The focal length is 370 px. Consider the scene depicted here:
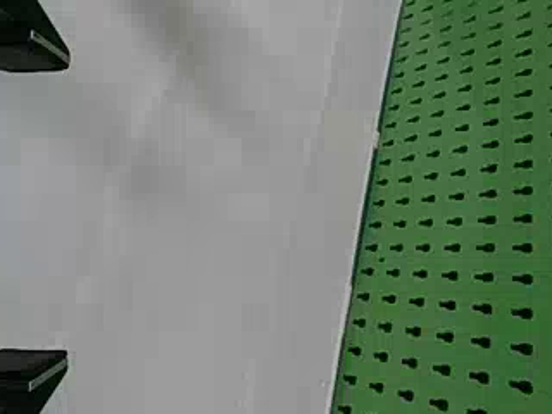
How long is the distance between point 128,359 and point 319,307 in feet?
1.179

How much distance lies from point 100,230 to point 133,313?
99 mm

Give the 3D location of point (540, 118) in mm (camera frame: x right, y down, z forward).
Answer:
(465, -157, 685)

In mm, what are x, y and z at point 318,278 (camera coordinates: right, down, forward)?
(73, 127, 666)

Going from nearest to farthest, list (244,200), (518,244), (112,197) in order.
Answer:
(112,197) < (244,200) < (518,244)

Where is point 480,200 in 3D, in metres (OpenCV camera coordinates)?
(0.361, -0.010, 0.684)

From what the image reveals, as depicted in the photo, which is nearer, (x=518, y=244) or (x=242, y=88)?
(x=242, y=88)

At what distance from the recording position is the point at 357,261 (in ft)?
2.546

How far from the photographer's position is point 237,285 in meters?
0.518

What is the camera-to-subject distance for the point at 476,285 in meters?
0.622

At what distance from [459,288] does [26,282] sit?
620 mm

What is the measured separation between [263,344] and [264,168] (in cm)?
26.4

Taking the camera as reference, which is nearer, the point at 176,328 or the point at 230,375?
the point at 176,328

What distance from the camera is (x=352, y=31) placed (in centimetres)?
82.2

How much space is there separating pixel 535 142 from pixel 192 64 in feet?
1.946

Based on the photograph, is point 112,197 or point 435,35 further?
point 435,35

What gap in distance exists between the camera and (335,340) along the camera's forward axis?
68.5 centimetres

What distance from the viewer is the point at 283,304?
58.8cm

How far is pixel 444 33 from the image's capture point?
0.922 meters

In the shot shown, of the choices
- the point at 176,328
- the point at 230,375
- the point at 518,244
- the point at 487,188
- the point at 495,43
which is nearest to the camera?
the point at 176,328

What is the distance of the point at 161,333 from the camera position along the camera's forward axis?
1.384 ft

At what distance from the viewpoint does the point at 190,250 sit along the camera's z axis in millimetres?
464

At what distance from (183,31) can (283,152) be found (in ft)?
0.779
